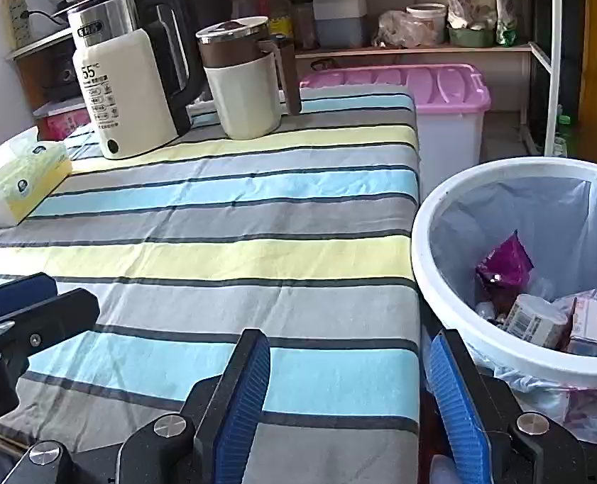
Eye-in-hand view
Query: What's the spatial distance between pixel (400, 402) and pixel (196, 160)?
[a] 20 cm [b] 38 cm
Result: [b]
Query: Is the gap between the camera and pixel (196, 160) smaller than 100 cm?
[a] Yes [b] No
Result: [a]
Query: How much more distant than pixel (400, 402) is pixel (476, 271)?
[a] 14 cm [b] 21 cm
Result: [a]
Query: How far is pixel (90, 173) from me, looking through this camera?
[a] 113 cm [b] 26 cm [c] 54 cm
Result: [c]
Query: Let me know whether pixel (417, 271) is farther from the camera than 50 cm.
[a] Yes [b] No
Result: [b]
Query: Distance, pixel (417, 271) to pixel (487, 103)?
[a] 85 cm [b] 17 cm [c] 50 cm [d] 29 cm
Result: [a]
Query: How far back from the lens is pixel (158, 347)?
[a] 27 cm [b] 49 cm
Result: [a]
Query: I'm wondering how far pixel (158, 347) is from pixel (90, 173).
[a] 20 cm [b] 37 cm
Result: [b]
